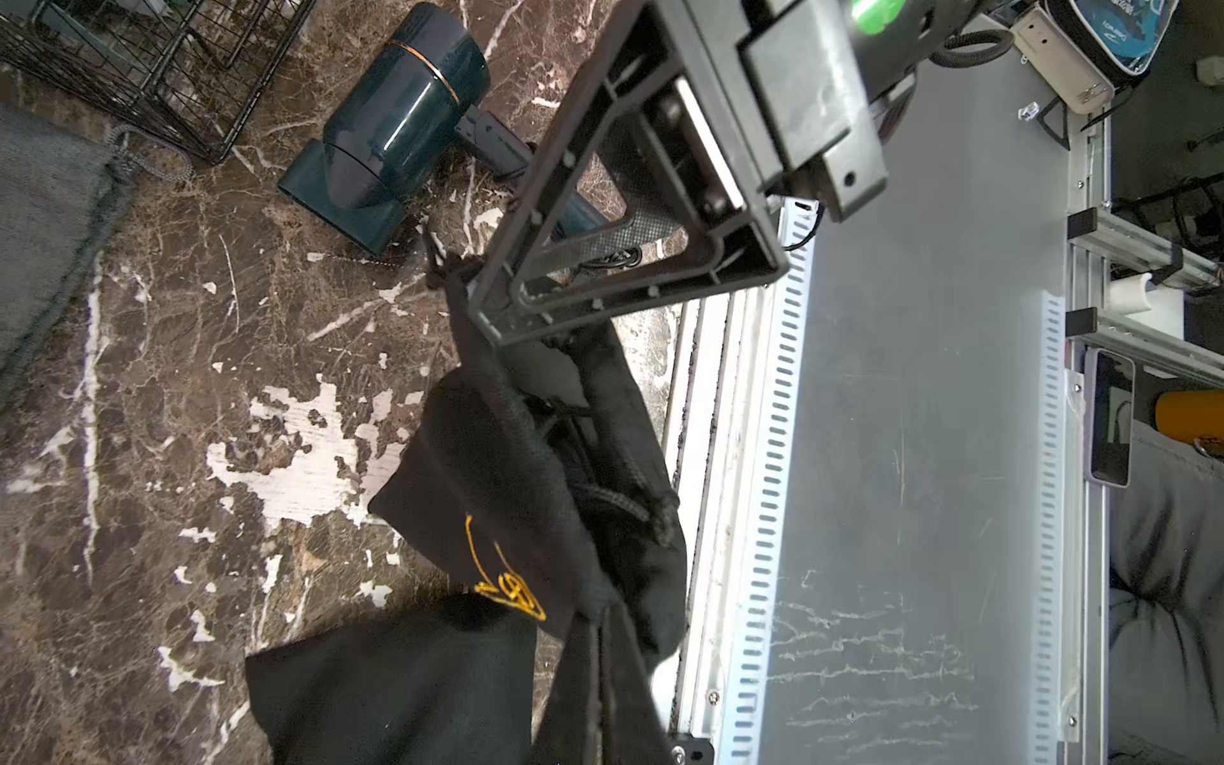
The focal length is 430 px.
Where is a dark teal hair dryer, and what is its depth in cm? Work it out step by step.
Location: (389, 125)
Opposite edges: (351, 239), (487, 65)
Apparent size = √((487 − 351)² + (239 − 65)²) = 221 px
Actual size ≈ 15.7 cm
Depth = focal length × actual size / apparent size = 430 × 15.7 / 221 = 30.5 cm
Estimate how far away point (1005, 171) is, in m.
0.53
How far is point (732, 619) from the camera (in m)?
0.38
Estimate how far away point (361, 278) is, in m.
0.33
